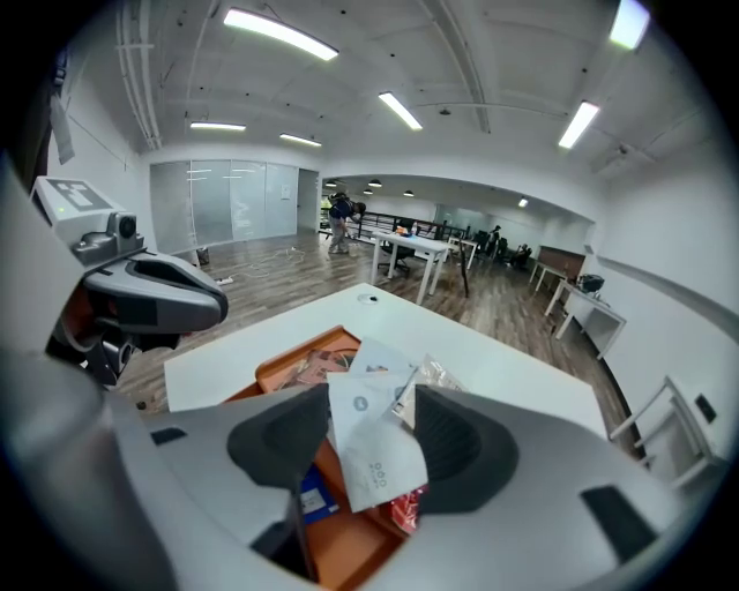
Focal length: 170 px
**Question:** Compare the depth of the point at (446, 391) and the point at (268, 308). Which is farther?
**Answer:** the point at (268, 308)

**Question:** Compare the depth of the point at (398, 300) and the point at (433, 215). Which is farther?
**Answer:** the point at (433, 215)

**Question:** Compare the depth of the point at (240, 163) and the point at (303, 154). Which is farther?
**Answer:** the point at (303, 154)

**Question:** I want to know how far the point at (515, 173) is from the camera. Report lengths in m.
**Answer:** roughly 2.42 m

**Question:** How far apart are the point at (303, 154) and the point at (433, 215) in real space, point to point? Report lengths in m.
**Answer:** roughly 4.42 m

